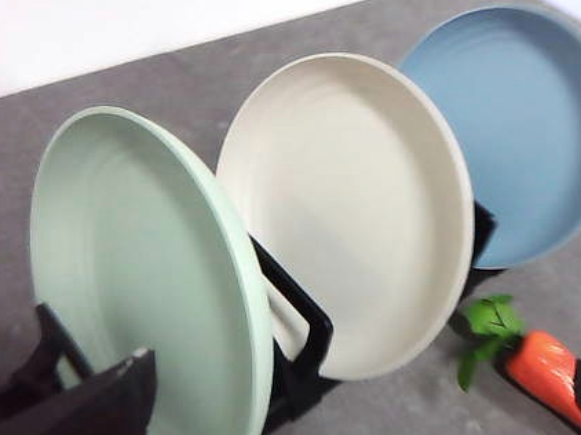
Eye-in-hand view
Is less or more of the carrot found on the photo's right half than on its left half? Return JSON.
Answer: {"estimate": "more"}
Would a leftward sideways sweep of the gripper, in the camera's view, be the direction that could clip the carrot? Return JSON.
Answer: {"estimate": "no"}
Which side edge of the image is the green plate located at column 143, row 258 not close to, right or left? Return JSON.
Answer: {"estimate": "right"}
